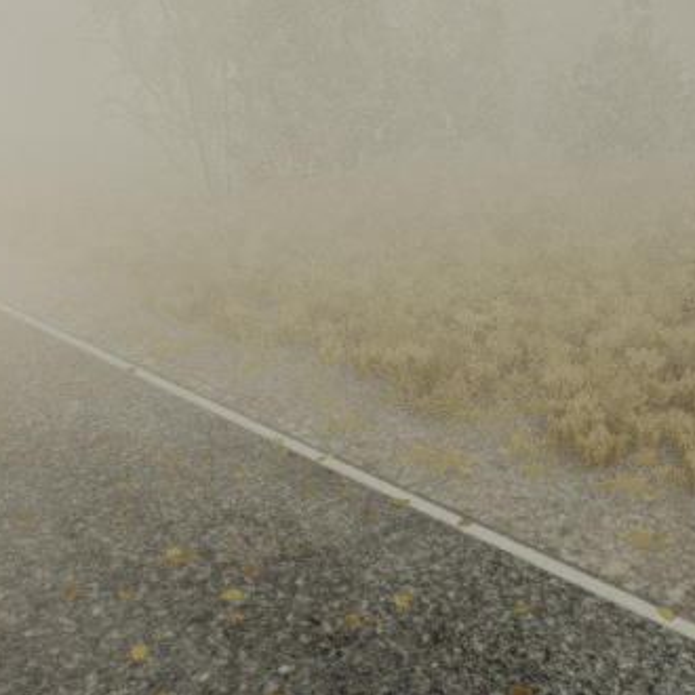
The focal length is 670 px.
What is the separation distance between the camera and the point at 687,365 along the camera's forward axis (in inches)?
341

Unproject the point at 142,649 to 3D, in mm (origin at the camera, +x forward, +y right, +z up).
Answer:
(4703, -1434, -2139)

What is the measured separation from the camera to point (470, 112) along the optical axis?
79.7 feet

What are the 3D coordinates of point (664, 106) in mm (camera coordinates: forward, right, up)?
(23523, 10953, 8138)

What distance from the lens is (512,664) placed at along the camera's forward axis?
419 centimetres

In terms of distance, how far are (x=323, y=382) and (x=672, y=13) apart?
1112 inches

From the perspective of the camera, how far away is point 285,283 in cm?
1361

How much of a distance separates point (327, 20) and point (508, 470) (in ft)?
58.4

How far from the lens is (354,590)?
507cm

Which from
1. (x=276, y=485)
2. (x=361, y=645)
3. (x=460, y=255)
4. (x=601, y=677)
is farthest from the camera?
(x=460, y=255)

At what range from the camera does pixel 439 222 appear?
55.0 ft

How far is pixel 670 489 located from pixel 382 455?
120 inches

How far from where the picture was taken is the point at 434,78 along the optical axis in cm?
2325

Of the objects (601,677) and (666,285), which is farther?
(666,285)

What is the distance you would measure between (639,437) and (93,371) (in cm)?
717

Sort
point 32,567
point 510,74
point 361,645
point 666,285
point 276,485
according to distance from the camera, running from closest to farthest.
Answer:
point 361,645 → point 32,567 → point 276,485 → point 666,285 → point 510,74

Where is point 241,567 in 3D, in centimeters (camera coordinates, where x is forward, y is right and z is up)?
(548, -86, -182)

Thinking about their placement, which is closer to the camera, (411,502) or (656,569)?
(656,569)

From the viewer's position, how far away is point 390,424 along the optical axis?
8008 millimetres

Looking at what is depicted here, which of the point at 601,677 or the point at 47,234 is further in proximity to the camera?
the point at 47,234

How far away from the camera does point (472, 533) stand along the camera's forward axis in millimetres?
5657

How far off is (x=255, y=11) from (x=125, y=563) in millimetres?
17268

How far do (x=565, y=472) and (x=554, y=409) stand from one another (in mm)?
1398
